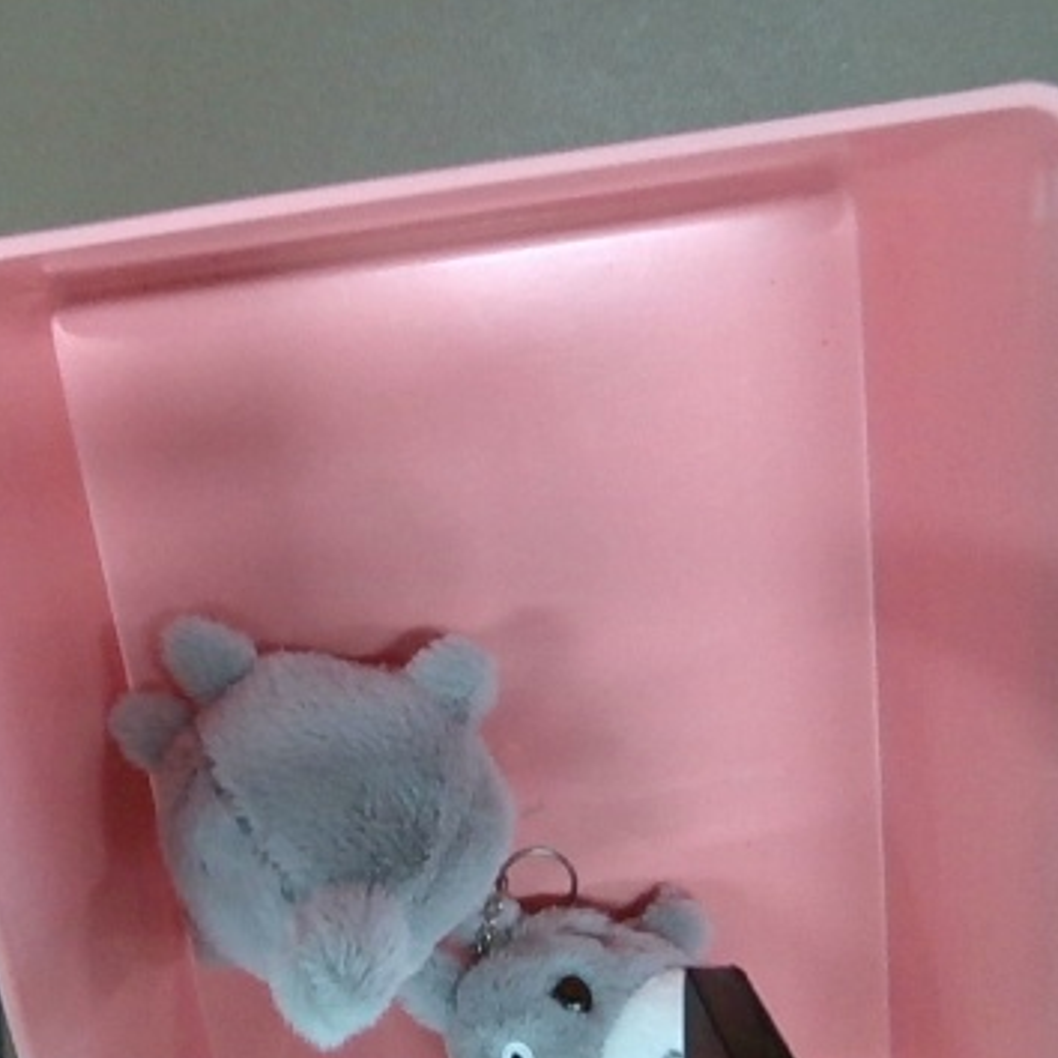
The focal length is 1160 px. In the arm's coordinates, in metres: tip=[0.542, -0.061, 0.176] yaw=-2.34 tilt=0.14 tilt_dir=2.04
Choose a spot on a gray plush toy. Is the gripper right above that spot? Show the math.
Gray plush toy: pixel (336, 805)
Spot straight below the gripper: (403, 623)
Offset right in the picture: about -0.014 m
Offset up in the picture: about -0.026 m
Picture right, in the arm's axes = (cos(yaw), sin(yaw)) = (cos(-2.34), sin(-2.34)) = (-0.696, -0.718)
Picture up, in the arm's axes = (-sin(yaw), cos(yaw)) = (0.718, -0.696)
Move = offset right * picture right + offset up * picture up = -0.014 * (-0.696, -0.718) + (-0.026) * (0.718, -0.696) = (-0.009, 0.028) m
Target = tip + move = (0.542, -0.061) + (-0.009, 0.028) = (0.533, -0.033) m
Distance to move = sqrt((-0.009)^2 + 0.028^2) = 0.029 m
Lined up (within 0.02 m)? 0.029 >= 0.02, so no
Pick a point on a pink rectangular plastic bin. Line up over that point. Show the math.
Pink rectangular plastic bin: pixel (706, 422)
Spot straight below the gripper: (403, 623)
Offset right in the picture: about 0.084 m
Offset up in the picture: about 0.057 m
Picture right, in the arm's axes = (cos(yaw), sin(yaw)) = (cos(-2.34), sin(-2.34)) = (-0.696, -0.718)
Picture up, in the arm's axes = (-sin(yaw), cos(yaw)) = (0.718, -0.696)
Move = offset right * picture right + offset up * picture up = 0.084 * (-0.696, -0.718) + 0.057 * (0.718, -0.696) = (-0.018, -0.100) m
Target = tip + move = (0.542, -0.061) + (-0.018, -0.100) = (0.524, -0.161) m
Distance to move = sqrt((-0.018)^2 + (-0.100)^2) = 0.102 m
Lined up to begin with (within 0.02 m)? 0.102 >= 0.02, so no
